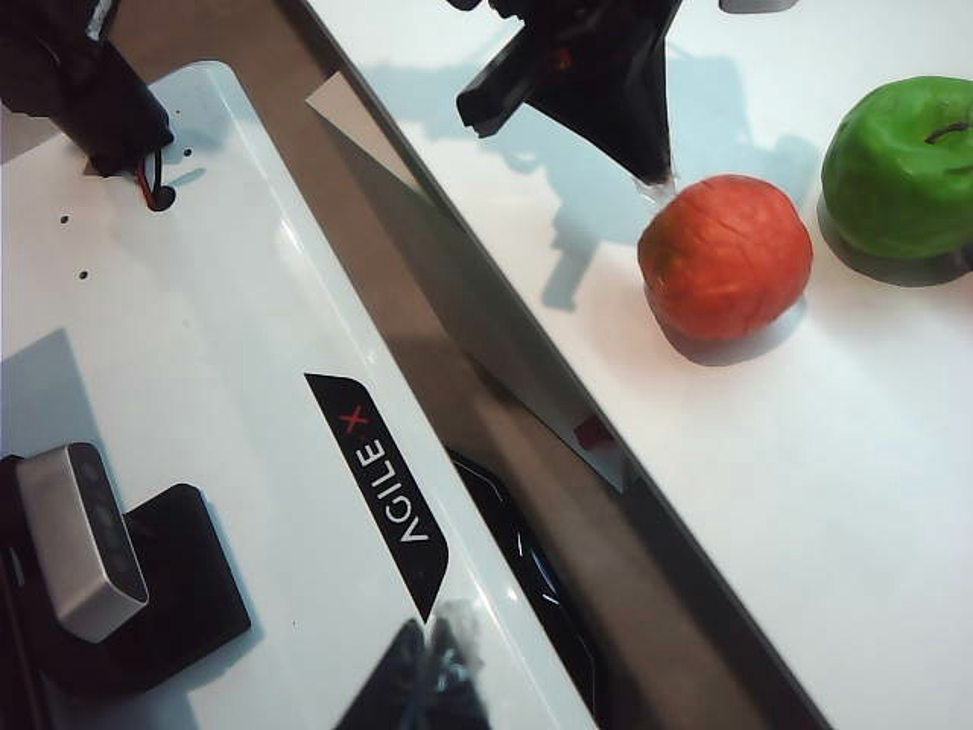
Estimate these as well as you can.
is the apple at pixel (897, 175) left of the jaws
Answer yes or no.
no
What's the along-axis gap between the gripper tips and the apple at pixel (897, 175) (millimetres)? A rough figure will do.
roughly 232 millimeters
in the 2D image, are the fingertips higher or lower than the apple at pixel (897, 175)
lower
